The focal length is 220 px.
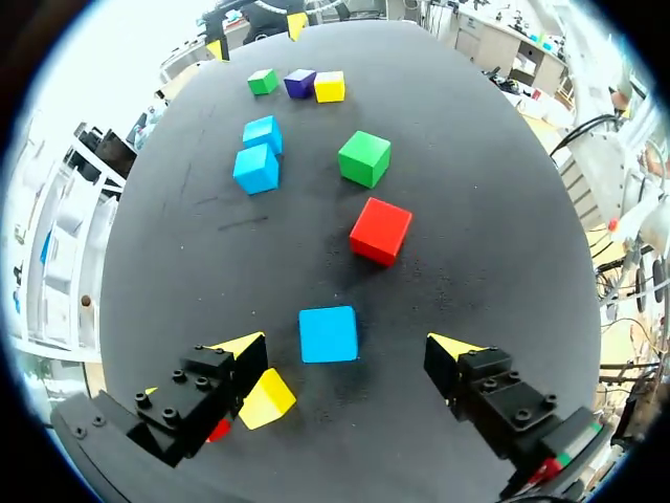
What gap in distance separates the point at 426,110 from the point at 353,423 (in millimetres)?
307

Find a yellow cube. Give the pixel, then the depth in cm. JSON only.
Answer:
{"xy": [267, 398], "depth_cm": 10.6}

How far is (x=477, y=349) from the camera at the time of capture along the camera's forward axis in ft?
0.242

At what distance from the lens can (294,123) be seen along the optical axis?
0.686 feet

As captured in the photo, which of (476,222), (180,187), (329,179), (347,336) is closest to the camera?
(347,336)

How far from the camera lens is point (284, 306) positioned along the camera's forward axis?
152mm

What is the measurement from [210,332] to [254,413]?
8.0 centimetres

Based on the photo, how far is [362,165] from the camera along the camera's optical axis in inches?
5.88

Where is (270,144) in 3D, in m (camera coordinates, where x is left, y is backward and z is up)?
(0.070, -0.179, 0.105)

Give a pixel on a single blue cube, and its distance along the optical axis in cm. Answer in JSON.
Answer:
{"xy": [327, 333], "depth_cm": 11.5}

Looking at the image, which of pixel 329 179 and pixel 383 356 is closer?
pixel 383 356

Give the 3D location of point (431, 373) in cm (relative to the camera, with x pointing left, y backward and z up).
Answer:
(-4.3, -9.2, -5.8)

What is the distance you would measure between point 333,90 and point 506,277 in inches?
10.01

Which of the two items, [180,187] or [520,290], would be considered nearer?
[520,290]

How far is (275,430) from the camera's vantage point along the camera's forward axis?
12.3cm

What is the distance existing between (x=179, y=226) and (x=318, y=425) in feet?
0.748

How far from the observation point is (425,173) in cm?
17.4

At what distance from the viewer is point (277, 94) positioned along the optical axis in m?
0.236

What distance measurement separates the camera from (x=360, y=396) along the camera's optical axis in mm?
128
